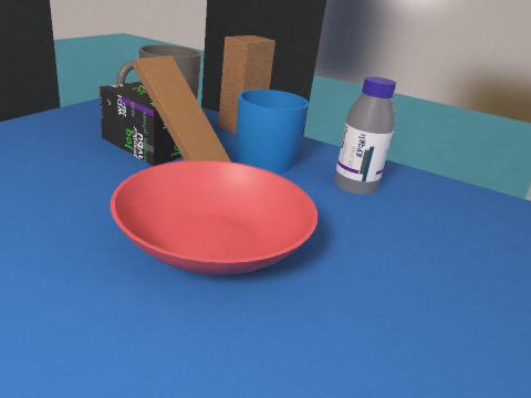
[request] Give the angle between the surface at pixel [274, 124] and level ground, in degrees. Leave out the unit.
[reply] 88
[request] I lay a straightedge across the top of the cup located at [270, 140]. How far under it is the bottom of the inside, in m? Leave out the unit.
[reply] 0.069
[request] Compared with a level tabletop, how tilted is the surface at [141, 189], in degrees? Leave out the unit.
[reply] 55
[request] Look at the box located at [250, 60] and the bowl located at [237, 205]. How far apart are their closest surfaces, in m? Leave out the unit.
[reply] 0.171
